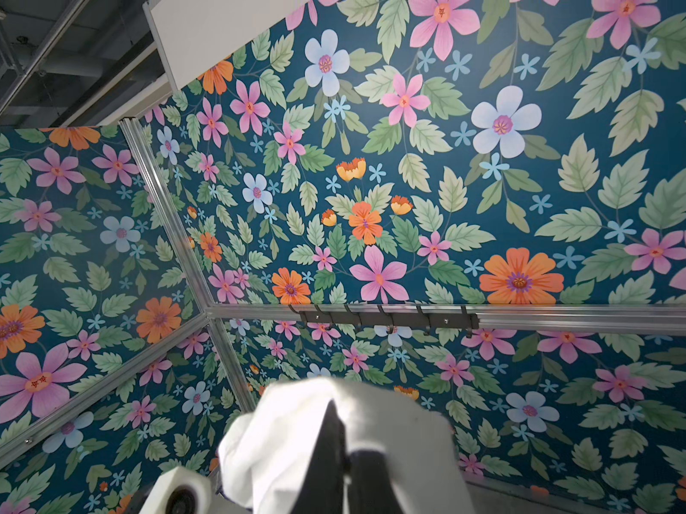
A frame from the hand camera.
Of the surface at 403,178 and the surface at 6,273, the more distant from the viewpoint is the surface at 6,273.
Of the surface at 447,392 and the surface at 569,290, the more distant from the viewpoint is the surface at 447,392.
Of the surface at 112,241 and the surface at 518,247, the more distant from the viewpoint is the surface at 112,241.
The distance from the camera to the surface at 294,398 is 11.7 cm.
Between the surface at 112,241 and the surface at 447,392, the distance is 88.1 cm.
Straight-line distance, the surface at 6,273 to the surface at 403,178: 80.0 cm.
